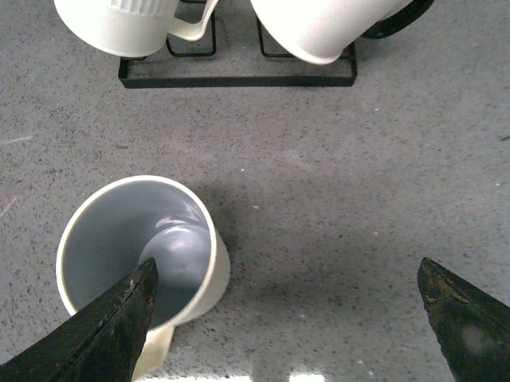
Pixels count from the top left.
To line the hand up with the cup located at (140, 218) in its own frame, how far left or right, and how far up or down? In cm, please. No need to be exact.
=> 9cm to the left, then 5cm down
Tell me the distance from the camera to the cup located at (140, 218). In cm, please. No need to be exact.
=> 22cm
